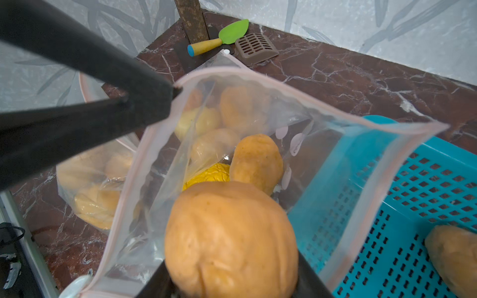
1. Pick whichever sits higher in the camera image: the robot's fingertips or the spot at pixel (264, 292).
The robot's fingertips
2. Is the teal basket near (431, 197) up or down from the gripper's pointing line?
Down
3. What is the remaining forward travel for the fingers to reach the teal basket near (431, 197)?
About 4.0 inches
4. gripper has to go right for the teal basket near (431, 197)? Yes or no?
Yes
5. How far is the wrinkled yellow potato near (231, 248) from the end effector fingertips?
About 1.8 inches
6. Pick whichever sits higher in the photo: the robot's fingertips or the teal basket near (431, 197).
The teal basket near (431, 197)
